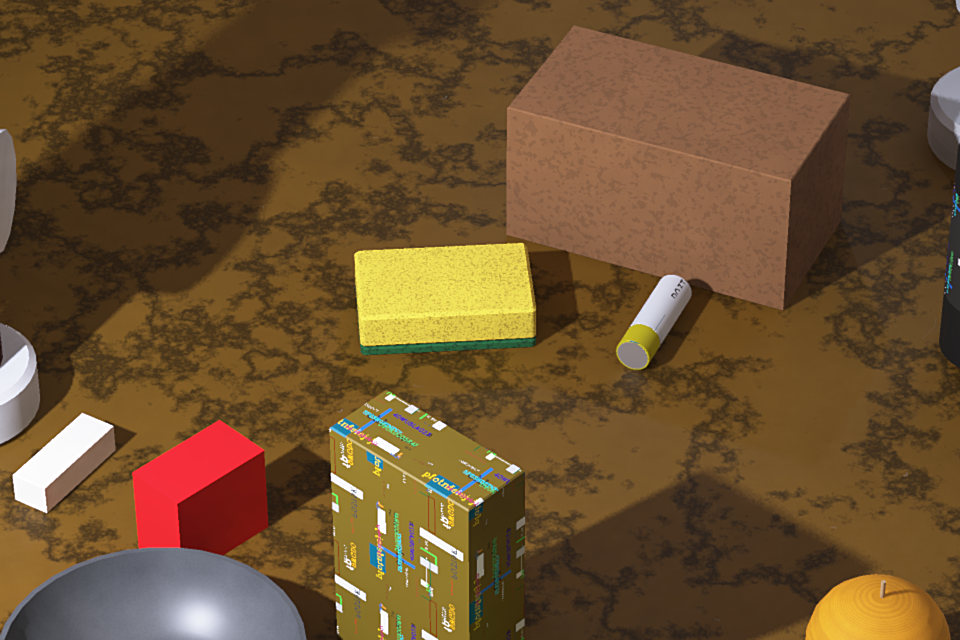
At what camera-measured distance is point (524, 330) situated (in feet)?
6.794

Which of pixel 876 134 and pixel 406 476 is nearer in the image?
pixel 406 476

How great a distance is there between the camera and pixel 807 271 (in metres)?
2.135

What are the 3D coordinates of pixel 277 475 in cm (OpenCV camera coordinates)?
(-11.5, 8.8, 198.8)

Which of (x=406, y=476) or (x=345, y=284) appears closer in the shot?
(x=406, y=476)

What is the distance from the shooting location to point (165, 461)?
191.2cm

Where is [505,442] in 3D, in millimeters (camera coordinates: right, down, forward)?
(15, 70, 2011)

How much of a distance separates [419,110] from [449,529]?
1.948 ft

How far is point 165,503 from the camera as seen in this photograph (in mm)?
1893

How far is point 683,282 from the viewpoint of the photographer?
2098mm

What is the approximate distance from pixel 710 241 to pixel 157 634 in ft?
1.446

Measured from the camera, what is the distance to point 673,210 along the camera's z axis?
2.099 m

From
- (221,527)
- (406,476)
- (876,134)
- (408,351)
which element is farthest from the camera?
(876,134)

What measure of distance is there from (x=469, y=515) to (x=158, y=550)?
22.8 centimetres

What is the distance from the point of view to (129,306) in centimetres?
211.2

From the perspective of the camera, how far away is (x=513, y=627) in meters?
1.795

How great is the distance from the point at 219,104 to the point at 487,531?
0.623m
